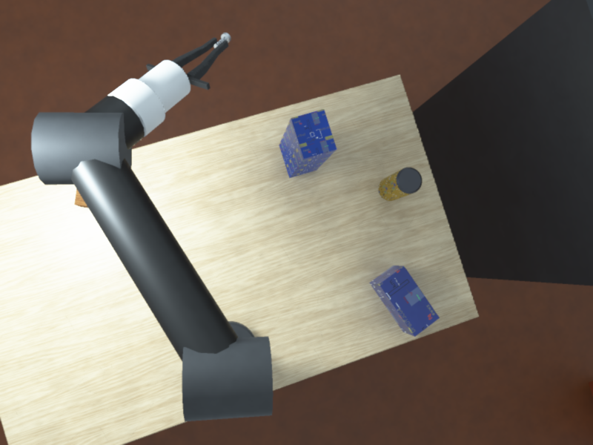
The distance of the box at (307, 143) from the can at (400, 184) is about 223 mm.
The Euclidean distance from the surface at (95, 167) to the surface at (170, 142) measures 489 mm.
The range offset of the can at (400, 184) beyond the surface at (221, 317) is 405 mm.
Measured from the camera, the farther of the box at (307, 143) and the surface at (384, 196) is the surface at (384, 196).
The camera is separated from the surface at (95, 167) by 633 mm.
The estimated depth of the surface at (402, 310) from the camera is 1071 mm.
